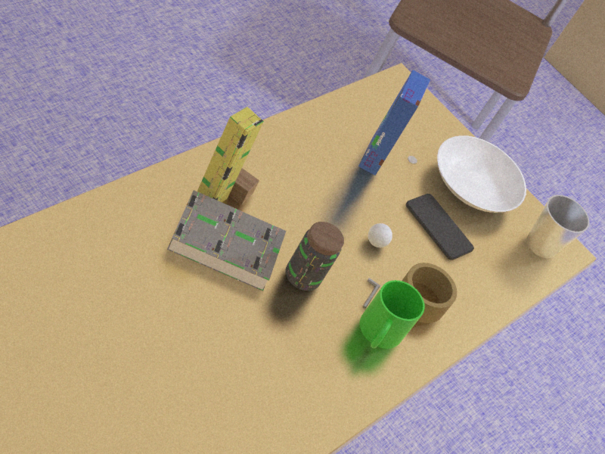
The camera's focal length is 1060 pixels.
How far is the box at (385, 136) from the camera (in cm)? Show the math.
Physical span ≈ 20.8 cm
Edges: (366, 170), (422, 75)
Apparent span = √((422 − 366)² + (170 − 75)²) = 110 px
Distance = focal length × physical span / apparent span = 1060 × 20.8 / 110 = 200.4 cm
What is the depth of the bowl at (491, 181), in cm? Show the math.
Physical span ≈ 19.0 cm
Edges: (440, 147), (522, 202)
Apparent span = √((522 − 440)² + (202 − 147)²) = 99 px
Distance = focal length × physical span / apparent span = 1060 × 19.0 / 99 = 203.4 cm
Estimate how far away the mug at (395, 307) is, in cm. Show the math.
Physical span ≈ 11.4 cm
Edges: (369, 341), (412, 287)
Apparent span = √((412 − 369)² + (341 − 287)²) = 69 px
Distance = focal length × physical span / apparent span = 1060 × 11.4 / 69 = 175.1 cm
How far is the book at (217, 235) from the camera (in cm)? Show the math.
Physical span ≈ 17.0 cm
Edges: (180, 219), (275, 261)
Apparent span = √((275 − 180)² + (261 − 219)²) = 104 px
Distance = focal length × physical span / apparent span = 1060 × 17.0 / 104 = 173.3 cm
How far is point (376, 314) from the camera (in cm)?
170.6
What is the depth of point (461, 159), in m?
2.103
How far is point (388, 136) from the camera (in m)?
1.925
